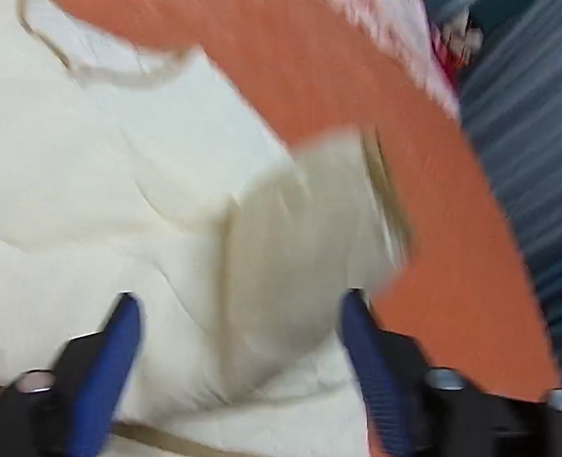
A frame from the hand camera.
1. How much distance lies between the spot at (164, 407) and the spot at (313, 109), point to point (centimetres)? Use a full sentence.
The distance from the spot at (164, 407) to the spot at (313, 109) is 48.5cm.
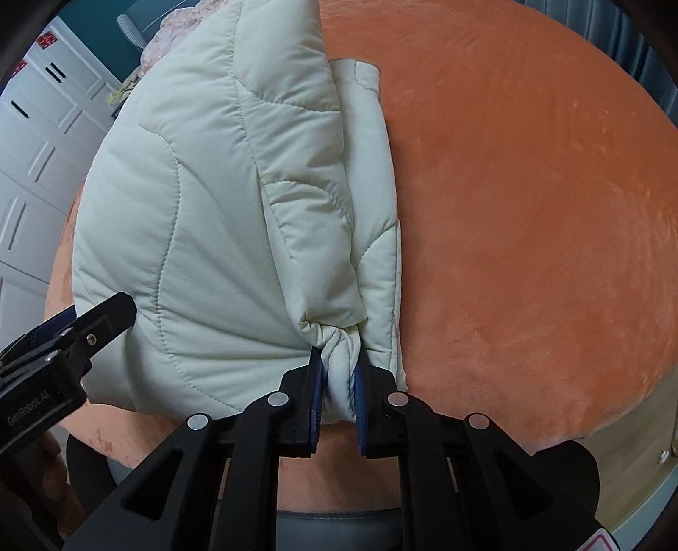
2. How much distance lies between the spot at (180, 148) and the spot at (139, 262), point to point (centimetres)? Use a full sentence.
The distance from the spot at (180, 148) to the spot at (139, 262) is 5.5cm.
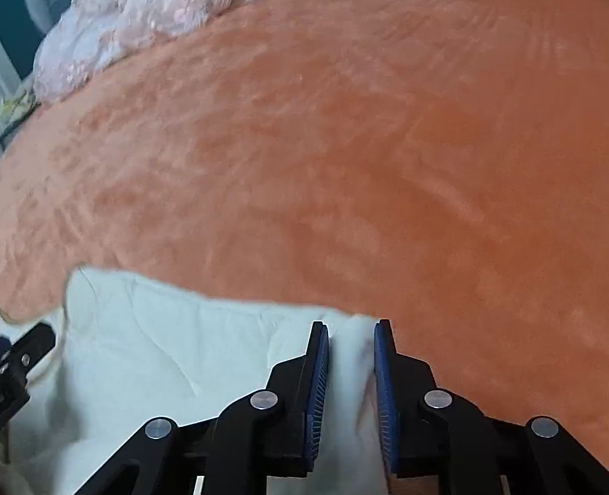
3. How much distance lies between the spot at (591, 374) and the spot at (417, 373), point to point (centimetres)? Use a full sentence.
The distance from the spot at (591, 374) to the spot at (417, 373) is 9.4cm.
